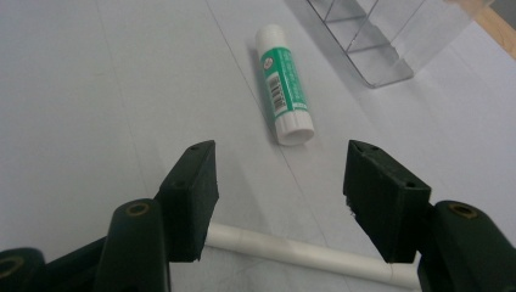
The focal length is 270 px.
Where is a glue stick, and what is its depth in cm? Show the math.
Location: (292, 119)
Edges: (267, 88), (298, 81)
Size in pixels = √((298 − 267)² + (88 − 81)²) = 32 px
Real size ≈ 2.2 cm
Distance = focal length × real size / size in pixels = 270 × 2.2 / 32 = 18.6 cm
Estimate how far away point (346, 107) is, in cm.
21.7
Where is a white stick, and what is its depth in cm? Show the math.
Location: (235, 240)
Edges: (312, 267), (317, 245)
Size in pixels = √((317 − 312)² + (267 − 245)²) = 23 px
Real size ≈ 1.2 cm
Distance = focal length × real size / size in pixels = 270 × 1.2 / 23 = 14.1 cm
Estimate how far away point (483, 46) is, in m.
0.29
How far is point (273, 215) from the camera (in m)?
0.17
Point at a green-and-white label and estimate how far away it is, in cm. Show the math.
Location: (285, 93)
Edges: (268, 85), (297, 77)
Size in pixels = √((297 − 268)² + (85 − 77)²) = 30 px
Real size ≈ 2.2 cm
Distance = focal length × real size / size in pixels = 270 × 2.2 / 30 = 19.8 cm
